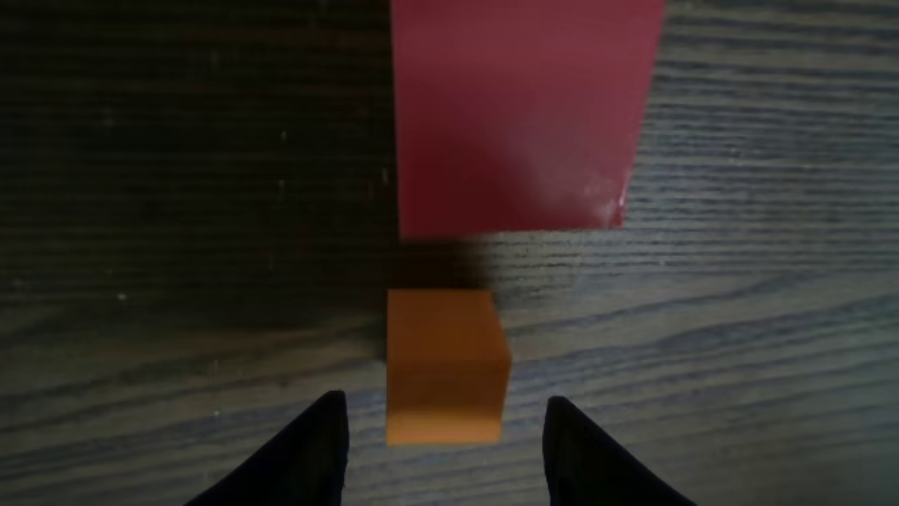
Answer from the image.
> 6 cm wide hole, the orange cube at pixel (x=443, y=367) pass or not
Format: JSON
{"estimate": true}
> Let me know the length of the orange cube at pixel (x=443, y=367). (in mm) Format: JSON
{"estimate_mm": 35}
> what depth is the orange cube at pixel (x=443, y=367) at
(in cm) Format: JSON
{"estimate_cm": 8.9}
